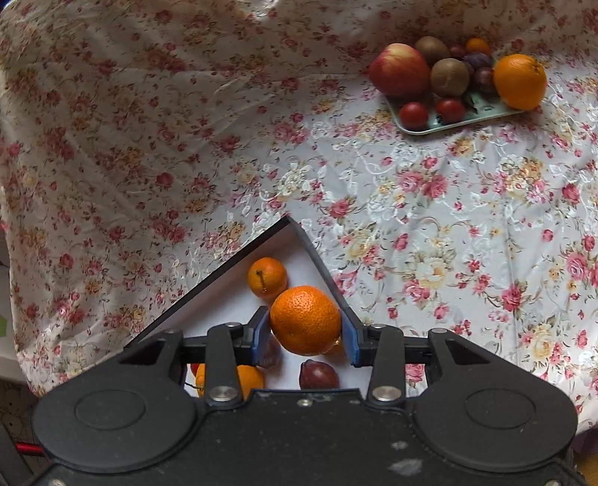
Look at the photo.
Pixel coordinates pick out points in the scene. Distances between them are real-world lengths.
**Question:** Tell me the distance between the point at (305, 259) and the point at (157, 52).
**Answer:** 34.4 cm

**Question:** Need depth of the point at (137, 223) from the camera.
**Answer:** 37.6 cm

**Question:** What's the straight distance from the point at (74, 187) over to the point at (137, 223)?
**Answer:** 12.5 cm

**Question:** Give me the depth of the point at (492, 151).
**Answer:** 23.9 cm

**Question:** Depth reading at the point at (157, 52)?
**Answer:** 27.0 cm

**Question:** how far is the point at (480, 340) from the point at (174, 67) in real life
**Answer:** 47.6 cm

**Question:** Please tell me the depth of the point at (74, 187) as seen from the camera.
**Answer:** 30.5 cm

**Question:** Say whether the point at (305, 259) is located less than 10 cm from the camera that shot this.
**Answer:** no

